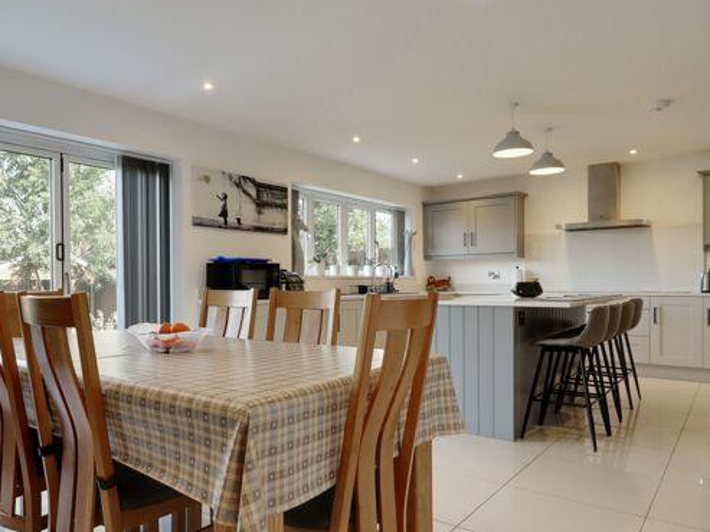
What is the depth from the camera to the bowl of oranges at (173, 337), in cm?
205.7
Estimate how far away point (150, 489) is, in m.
1.641
